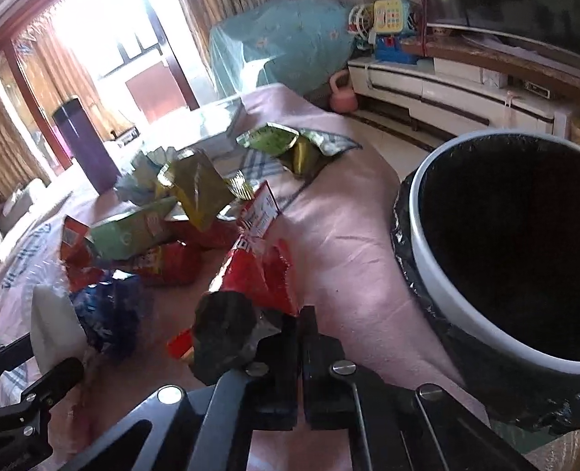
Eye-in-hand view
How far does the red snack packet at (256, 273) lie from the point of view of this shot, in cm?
10.8 centimetres
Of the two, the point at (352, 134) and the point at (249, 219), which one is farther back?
The point at (352, 134)
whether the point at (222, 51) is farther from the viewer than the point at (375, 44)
Yes
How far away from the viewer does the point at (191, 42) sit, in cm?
181.5 centimetres
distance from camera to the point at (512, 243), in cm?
21.1 centimetres
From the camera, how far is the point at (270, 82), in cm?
133.9 centimetres
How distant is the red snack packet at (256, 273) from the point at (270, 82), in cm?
148.5 centimetres
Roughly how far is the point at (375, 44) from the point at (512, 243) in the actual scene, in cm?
141.6 centimetres
